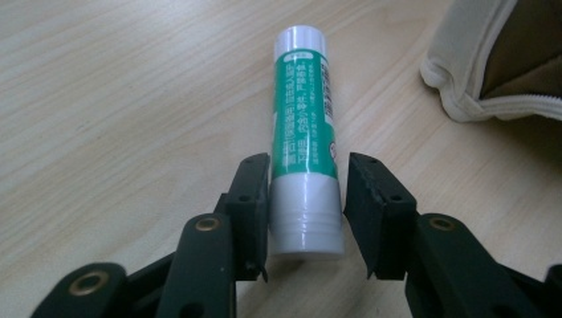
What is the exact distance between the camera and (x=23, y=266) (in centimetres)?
10.9

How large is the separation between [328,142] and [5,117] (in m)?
0.153

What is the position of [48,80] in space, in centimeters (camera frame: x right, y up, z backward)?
(-11.9, 4.1, -14.6)

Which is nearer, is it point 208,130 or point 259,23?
point 208,130

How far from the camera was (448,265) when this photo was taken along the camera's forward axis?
5.6cm

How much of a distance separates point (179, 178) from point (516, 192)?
0.486ft

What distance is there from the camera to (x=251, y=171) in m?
0.087

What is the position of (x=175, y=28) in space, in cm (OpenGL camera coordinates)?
(-6.0, 7.5, -16.3)

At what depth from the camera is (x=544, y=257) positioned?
0.375 feet

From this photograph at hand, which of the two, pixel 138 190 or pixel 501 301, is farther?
pixel 138 190

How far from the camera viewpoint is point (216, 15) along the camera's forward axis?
0.552 ft

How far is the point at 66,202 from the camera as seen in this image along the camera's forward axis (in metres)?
0.120

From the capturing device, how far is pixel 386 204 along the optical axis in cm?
7.0

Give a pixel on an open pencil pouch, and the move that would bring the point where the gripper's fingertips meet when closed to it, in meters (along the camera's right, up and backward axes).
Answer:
(477, 85), offset (0.072, 0.038, -0.005)

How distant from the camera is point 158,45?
15.7 centimetres

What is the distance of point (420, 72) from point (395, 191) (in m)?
0.096

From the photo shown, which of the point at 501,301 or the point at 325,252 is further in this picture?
the point at 325,252

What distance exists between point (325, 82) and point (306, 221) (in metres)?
0.059
